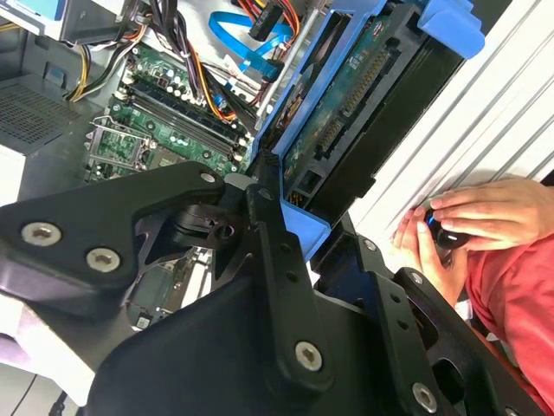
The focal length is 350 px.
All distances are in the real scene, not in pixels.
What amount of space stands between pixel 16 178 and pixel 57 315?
1.002ft

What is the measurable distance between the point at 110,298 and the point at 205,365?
0.84 inches

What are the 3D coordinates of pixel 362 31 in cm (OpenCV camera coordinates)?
(3.1, -6.3, 12.2)

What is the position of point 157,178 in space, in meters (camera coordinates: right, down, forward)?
(-0.033, -0.008, 0.096)

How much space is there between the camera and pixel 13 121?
0.315 meters

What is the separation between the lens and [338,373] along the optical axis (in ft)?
0.229

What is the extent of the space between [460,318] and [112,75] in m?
0.425

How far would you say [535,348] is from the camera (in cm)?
58.5

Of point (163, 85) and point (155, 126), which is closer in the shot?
point (163, 85)

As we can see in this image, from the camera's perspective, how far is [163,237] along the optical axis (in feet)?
0.338

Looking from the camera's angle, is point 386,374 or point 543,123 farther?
point 543,123

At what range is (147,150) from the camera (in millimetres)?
431

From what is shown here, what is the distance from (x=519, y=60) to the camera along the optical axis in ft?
1.277

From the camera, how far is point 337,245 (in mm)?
131

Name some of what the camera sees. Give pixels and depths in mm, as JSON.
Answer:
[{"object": "disk", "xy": [355, 113], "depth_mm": 113}]

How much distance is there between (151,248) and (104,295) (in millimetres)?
38

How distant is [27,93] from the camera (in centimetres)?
36.2

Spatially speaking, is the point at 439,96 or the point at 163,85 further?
the point at 439,96
